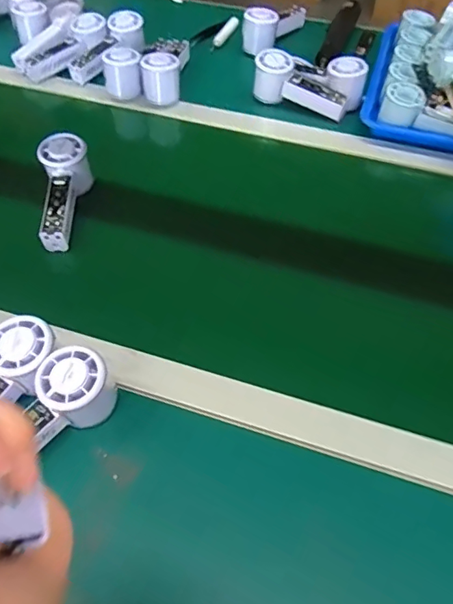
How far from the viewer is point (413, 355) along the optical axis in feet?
2.92

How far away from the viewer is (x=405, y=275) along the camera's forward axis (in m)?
0.95

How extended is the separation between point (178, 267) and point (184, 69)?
35.1 cm

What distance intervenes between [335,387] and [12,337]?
0.66m

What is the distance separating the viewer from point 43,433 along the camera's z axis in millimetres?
415

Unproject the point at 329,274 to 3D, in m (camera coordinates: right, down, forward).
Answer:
(0.203, -0.055, 0.983)

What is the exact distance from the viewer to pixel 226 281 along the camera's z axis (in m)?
0.98

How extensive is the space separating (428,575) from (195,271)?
2.163 feet

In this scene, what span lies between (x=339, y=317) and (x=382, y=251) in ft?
0.49

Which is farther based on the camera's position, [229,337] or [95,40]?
[229,337]

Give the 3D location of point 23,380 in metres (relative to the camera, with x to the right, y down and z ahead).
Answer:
(-0.172, 0.066, 0.422)

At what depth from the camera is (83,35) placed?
2.685 ft

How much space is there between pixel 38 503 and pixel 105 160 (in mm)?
833

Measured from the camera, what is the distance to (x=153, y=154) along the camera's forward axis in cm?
88.8

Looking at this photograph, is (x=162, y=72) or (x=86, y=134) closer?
(x=162, y=72)

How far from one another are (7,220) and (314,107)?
0.49 m

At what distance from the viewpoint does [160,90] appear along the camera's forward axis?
0.77 metres

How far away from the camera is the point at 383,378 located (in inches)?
35.91

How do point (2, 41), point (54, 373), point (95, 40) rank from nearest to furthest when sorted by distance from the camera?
1. point (54, 373)
2. point (95, 40)
3. point (2, 41)

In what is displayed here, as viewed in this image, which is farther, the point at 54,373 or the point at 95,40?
the point at 95,40

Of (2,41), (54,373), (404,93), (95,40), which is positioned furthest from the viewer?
(2,41)

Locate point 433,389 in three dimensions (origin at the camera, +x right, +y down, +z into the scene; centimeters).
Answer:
(35.8, 15.1, 86.0)

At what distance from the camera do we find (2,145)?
0.82m
